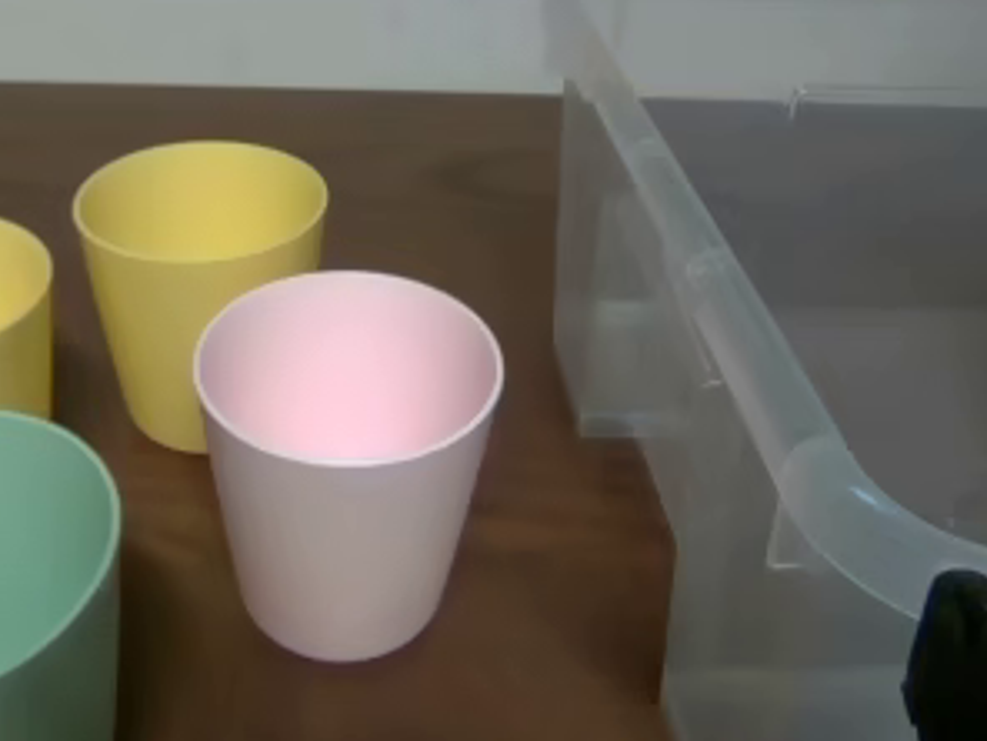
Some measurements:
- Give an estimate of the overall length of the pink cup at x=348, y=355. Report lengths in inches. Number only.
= 3.9
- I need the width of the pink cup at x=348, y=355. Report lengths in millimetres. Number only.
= 64
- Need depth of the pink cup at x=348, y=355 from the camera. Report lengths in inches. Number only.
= 12.0
